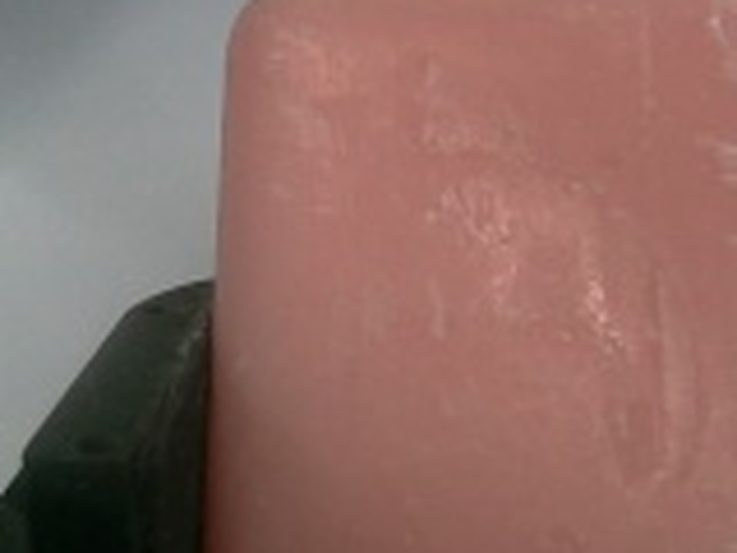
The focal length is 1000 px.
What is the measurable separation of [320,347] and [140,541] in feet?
0.060

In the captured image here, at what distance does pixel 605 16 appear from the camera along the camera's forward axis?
77mm

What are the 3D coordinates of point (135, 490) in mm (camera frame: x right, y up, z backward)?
(-14, -13, -63)

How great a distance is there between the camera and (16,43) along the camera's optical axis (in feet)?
0.557

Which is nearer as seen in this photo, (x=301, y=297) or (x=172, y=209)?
(x=301, y=297)

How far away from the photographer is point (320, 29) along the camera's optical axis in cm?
7.9

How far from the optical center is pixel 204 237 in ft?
0.513

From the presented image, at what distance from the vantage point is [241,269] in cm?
7.6

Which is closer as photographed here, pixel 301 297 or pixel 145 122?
pixel 301 297

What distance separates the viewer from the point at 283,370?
0.238ft

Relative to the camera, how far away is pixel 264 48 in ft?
0.261

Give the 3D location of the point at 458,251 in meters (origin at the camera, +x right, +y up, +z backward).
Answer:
(0.007, 0.002, -0.073)

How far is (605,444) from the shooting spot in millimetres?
69

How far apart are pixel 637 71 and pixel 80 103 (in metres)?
0.112

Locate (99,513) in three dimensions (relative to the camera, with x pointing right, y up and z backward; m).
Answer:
(-0.017, -0.015, -0.063)

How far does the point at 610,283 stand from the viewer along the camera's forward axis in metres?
0.072

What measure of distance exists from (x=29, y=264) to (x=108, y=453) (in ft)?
0.335

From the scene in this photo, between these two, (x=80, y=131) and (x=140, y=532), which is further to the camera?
(x=80, y=131)

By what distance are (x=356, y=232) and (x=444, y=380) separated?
1.3 centimetres

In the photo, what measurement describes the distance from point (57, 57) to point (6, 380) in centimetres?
5.4
